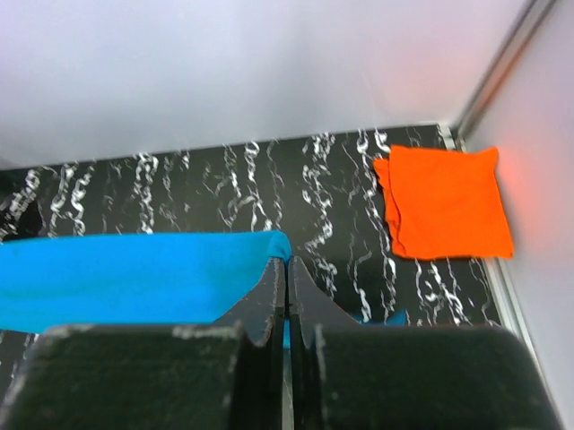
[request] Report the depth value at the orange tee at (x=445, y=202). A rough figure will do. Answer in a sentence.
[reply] The z-distance from the camera to the orange tee at (x=445, y=202) is 60 centimetres.
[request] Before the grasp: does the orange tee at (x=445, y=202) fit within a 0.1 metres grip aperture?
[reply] nope
